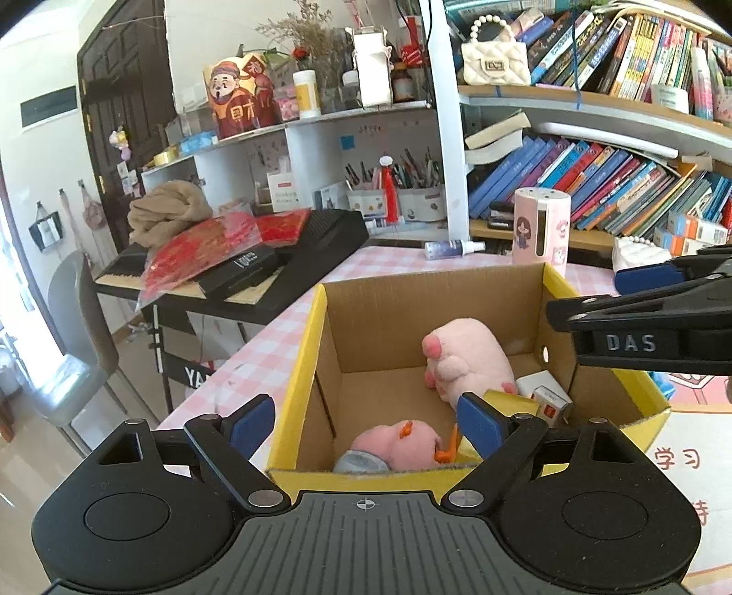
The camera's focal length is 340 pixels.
Is the cream quilted handbag located at column 495, row 62 at a shallower depth than the dark door located at column 124, row 105?
1: Yes 2: No
1: Yes
In terms of depth, which comes first from the camera: point column 445, row 452 or point column 440, row 393?
1: point column 440, row 393 2: point column 445, row 452
2: point column 445, row 452
Depth reading at the pink plush located at column 467, row 362?
1: 53 mm 2: 92 mm 3: 162 mm 4: 286 mm
4: 286 mm
is the bundled tan cloth located at column 167, row 215 more distant from the lens than the black keyboard located at column 293, row 261
1: Yes 2: No
1: Yes
Compare the staple box located at column 551, row 403 with the bookshelf located at column 595, row 174: which one is closer to the camera?
1: the bookshelf 2: the staple box
2: the staple box
depth from camera for point column 208, row 352
1: 543 mm 2: 845 mm 3: 2051 mm 4: 1317 mm
4: 1317 mm
I want the one farther from the camera, point column 543, row 350 or point column 100, row 215.
1: point column 100, row 215 2: point column 543, row 350
1: point column 100, row 215
